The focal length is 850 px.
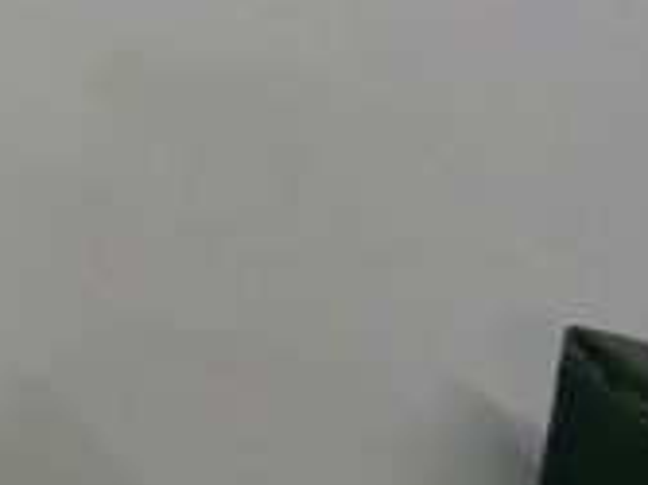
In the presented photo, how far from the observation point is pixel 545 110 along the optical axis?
14.9 centimetres

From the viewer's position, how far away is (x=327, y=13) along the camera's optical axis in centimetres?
15.4

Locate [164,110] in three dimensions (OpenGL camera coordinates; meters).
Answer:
(-0.025, 0.021, -0.135)

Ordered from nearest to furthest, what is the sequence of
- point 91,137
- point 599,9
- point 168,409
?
1. point 168,409
2. point 91,137
3. point 599,9

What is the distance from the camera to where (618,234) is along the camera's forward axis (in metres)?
0.14

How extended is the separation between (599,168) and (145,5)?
0.08 metres

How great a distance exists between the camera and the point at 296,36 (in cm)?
15.0

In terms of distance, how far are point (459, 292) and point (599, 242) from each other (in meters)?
0.02

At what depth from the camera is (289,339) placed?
11.5cm

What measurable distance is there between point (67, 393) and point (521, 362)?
6.1 centimetres

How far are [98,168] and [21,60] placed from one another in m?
0.03

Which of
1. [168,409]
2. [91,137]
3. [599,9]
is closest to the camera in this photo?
[168,409]

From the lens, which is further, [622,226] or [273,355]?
[622,226]

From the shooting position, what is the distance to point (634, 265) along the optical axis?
5.25 inches

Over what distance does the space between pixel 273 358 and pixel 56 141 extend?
0.161 ft

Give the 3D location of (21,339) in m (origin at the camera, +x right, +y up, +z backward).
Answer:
(-0.040, -0.013, -0.108)

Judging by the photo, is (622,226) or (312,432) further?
(622,226)

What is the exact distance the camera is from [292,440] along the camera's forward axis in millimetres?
107

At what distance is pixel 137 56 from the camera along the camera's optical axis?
14.1cm

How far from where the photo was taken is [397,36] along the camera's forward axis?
153 mm

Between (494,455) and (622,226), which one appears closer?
(494,455)

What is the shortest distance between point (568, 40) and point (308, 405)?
0.09 meters

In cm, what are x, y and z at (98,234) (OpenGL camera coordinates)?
(-3.2, 0.1, -11.9)
